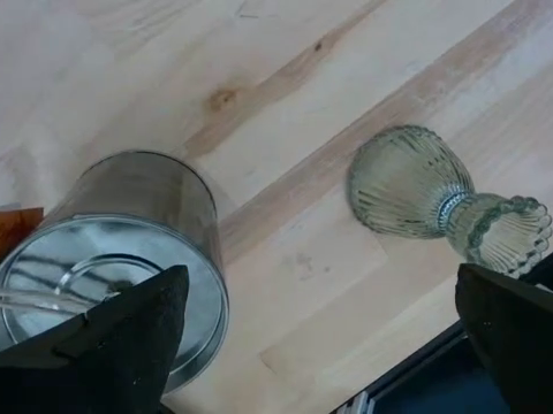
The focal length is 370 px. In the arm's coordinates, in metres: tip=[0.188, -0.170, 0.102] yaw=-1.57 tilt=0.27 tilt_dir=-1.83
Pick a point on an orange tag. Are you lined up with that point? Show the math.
Orange tag: pixel (7, 225)
Going straight down, the gripper lands at: (249, 167)
Error right in the picture ≈ -0.094 m
Error up in the picture ≈ 0.008 m, after correcting for the viewing angle (in raw pixels, the point is below the landing spot)
Picture right, in the arm's axes = (cos(yaw), sin(yaw)) = (cos(-1.57), sin(-1.57)) = (0.001, -1.000)
Picture up, in the arm's axes = (-sin(yaw), cos(yaw)) = (1.000, 0.001)
Move = error right * picture right + error up * picture up = -0.094 * (0.001, -1.000) + 0.008 * (1.000, 0.001) = (0.008, 0.094) m
New position = tip + move = (0.188, -0.170) + (0.008, 0.094) = (0.196, -0.076) m
Distance to move = sqrt(0.008^2 + 0.094^2) = 0.094 m
Lined up (within 0.02 m)? 0.094 >= 0.02, so no
